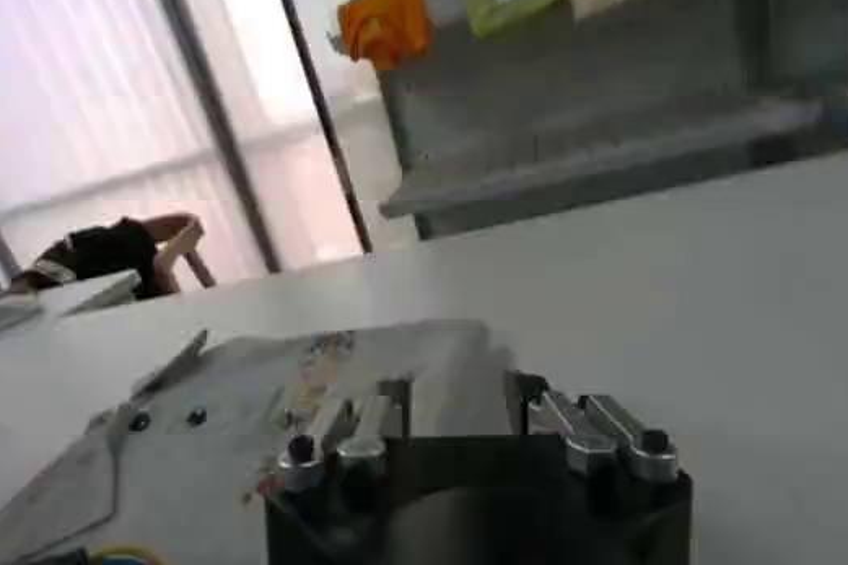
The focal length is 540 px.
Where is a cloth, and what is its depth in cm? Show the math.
Position in the image: (384, 18)
Edge pixels: (342, 38), (429, 16)
Span in pixels = sqrt((429 - 342)**2 + (38 - 16)**2) = 90 px
Real span ~ 18.8 cm
Depth = focal length * real span / span in pixels = 540 * 18.8 / 90 = 112.8 cm
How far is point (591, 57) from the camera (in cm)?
138.4
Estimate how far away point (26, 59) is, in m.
1.969
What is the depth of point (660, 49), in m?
1.348
